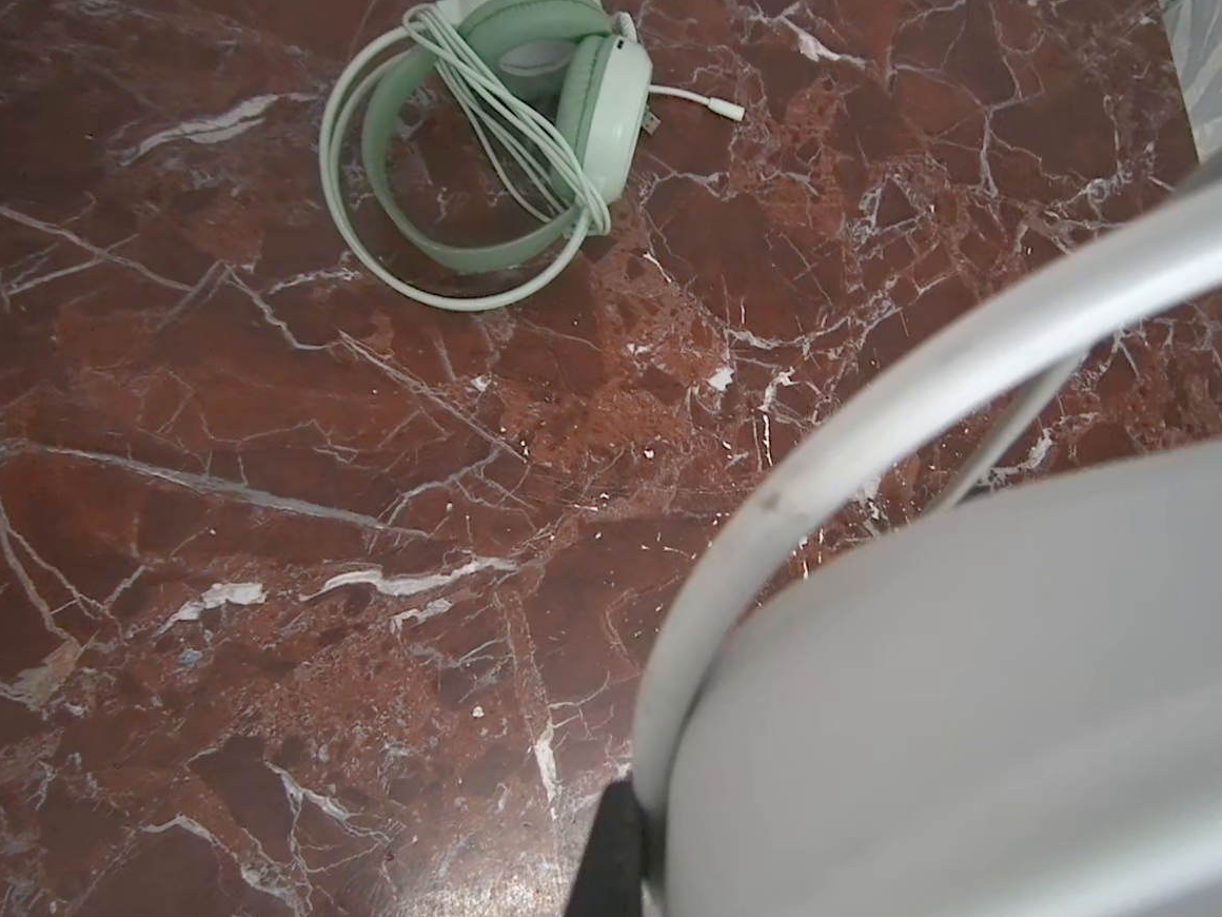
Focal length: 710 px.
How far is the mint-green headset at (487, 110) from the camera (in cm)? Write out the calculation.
Real size ≈ 17.4 cm
Endpoints: (406, 15), (592, 233)
Apparent size = √((592 − 406)² + (233 − 15)²) = 287 px
Distance = focal length × real size ÷ apparent size = 710 × 17.4 ÷ 287 = 43.0 cm
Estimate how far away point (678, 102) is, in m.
0.561
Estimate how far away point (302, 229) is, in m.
0.462
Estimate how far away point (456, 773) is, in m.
0.429
